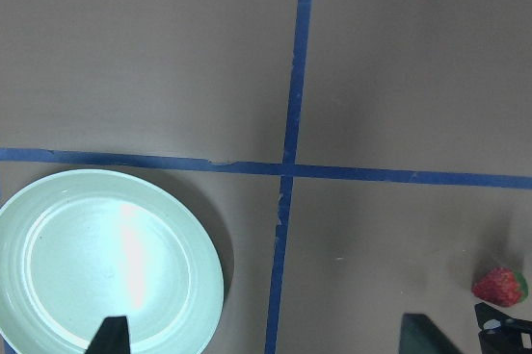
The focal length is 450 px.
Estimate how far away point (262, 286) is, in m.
0.387
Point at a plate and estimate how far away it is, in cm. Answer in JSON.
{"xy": [90, 245], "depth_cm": 37.3}
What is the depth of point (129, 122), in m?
0.347
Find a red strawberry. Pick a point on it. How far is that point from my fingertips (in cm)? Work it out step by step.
Where the fingertips would meet: at (263, 327), depth ≈ 15.9 cm
Red strawberry: at (503, 287), depth ≈ 35.7 cm
Ahead = object depth − fingertip depth = 35.7 − 15.9 = 19.8 cm
Right of the fingertips ≈ 20.5 cm
Down from the fingertips ≈ 1.6 cm
Distance = √(ahead² + right² + down²) = √(19.8² + 20.5² + 1.6²) = 28.5 cm
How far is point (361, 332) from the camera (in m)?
0.398
